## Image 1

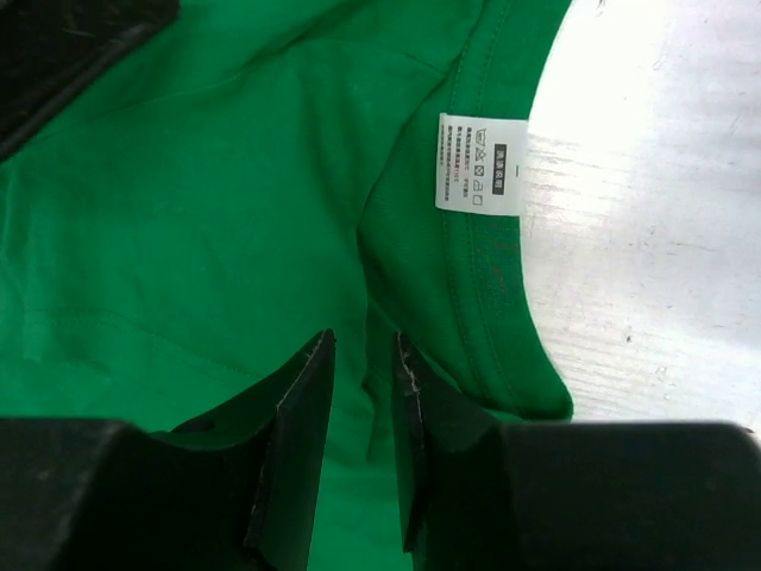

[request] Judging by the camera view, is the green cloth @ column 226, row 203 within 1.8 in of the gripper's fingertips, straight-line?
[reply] no
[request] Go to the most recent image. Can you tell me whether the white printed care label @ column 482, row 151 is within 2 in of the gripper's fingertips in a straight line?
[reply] no
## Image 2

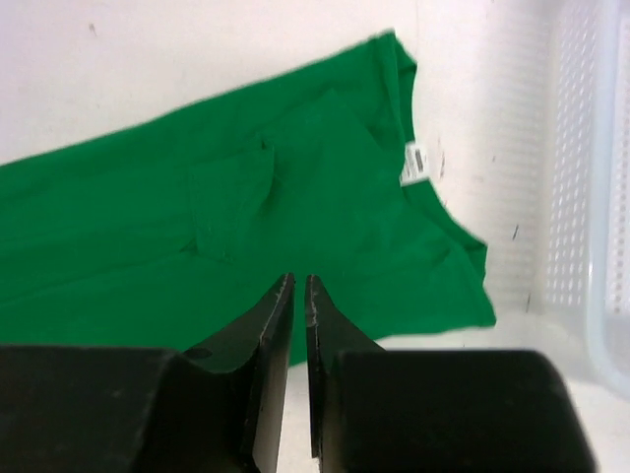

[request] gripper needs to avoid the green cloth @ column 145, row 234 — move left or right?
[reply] right
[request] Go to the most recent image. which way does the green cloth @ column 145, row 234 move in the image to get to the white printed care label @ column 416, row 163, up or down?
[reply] up
